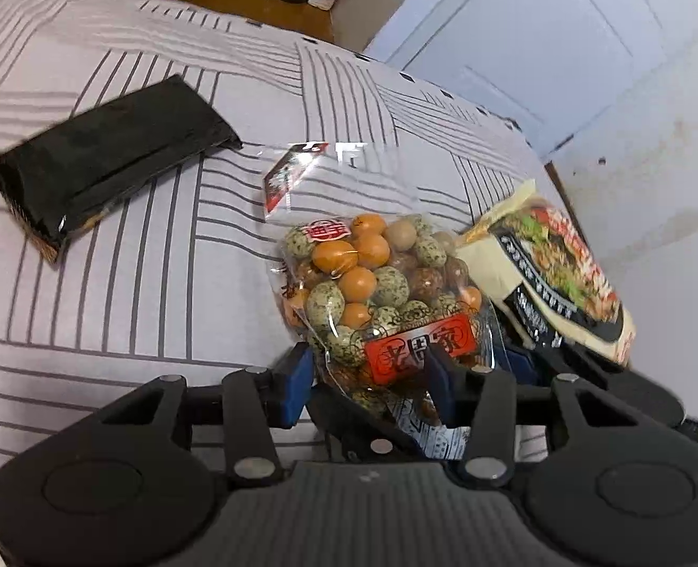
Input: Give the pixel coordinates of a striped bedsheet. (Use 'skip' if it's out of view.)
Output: x=125, y=306
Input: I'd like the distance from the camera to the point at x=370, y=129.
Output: The point at x=370, y=129 appears at a camera distance of 26.9cm.
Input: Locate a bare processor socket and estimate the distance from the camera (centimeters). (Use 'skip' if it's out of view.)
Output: skip
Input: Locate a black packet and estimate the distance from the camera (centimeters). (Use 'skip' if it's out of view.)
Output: x=114, y=168, 13.9cm
